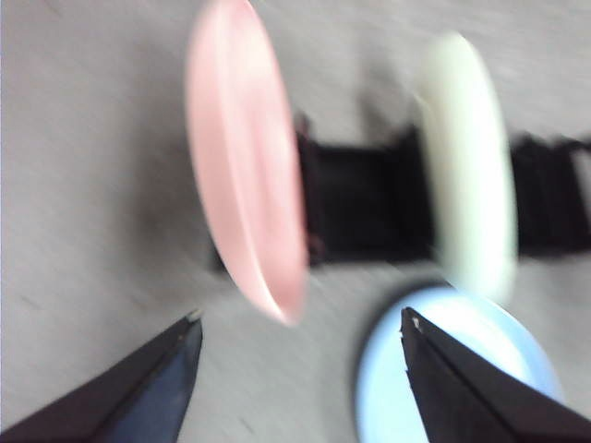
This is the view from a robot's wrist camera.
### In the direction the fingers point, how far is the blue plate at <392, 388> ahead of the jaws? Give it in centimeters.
18.7 centimeters

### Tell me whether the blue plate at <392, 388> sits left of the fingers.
No

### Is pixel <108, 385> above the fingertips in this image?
No

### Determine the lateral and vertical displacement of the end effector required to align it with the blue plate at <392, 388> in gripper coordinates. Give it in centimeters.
Right by 7.8 centimeters and down by 19.2 centimeters

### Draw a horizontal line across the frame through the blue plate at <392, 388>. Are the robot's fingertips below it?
No

